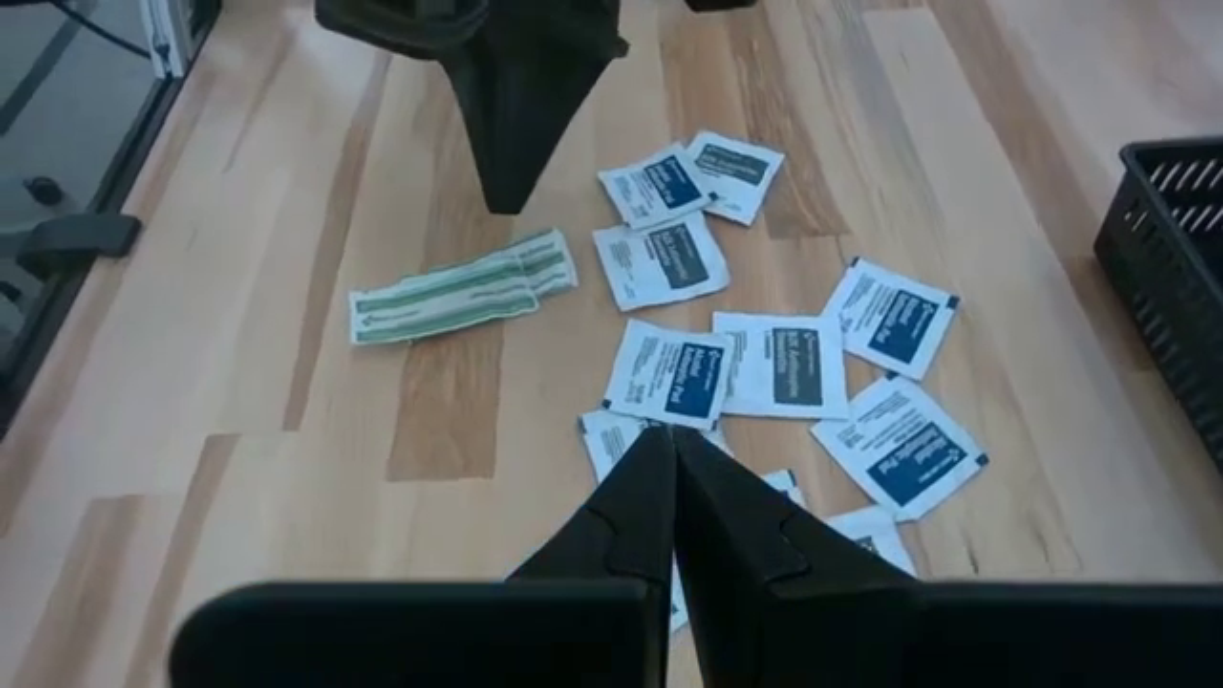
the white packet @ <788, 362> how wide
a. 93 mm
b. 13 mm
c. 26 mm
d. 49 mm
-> d.
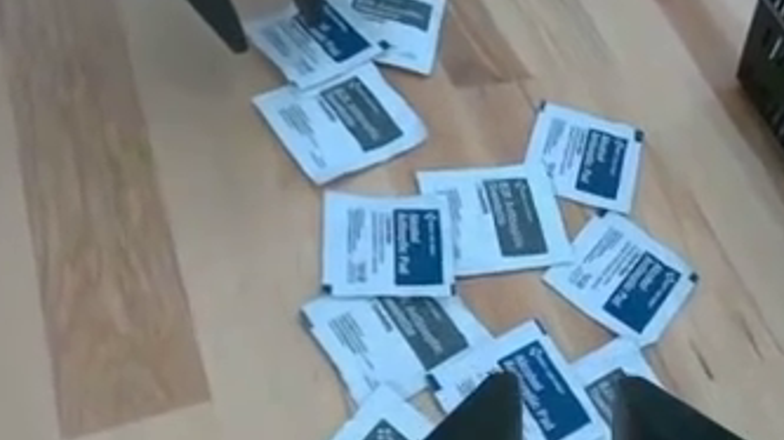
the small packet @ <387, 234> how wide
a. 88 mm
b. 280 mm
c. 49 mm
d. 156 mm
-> c.
